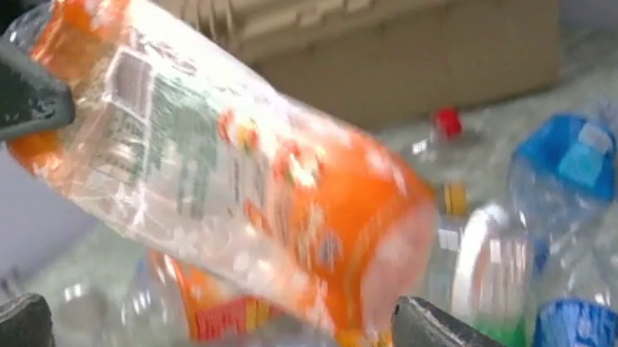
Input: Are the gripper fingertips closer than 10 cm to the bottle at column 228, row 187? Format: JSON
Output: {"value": true}
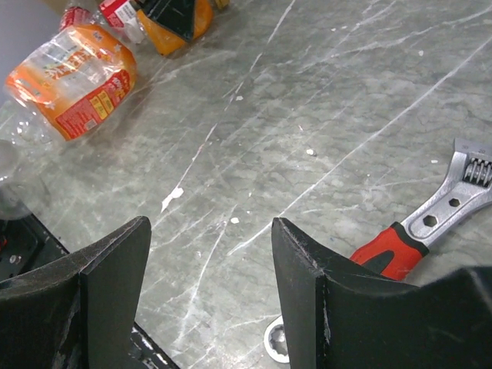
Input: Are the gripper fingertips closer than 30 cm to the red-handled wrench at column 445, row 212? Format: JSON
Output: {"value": true}
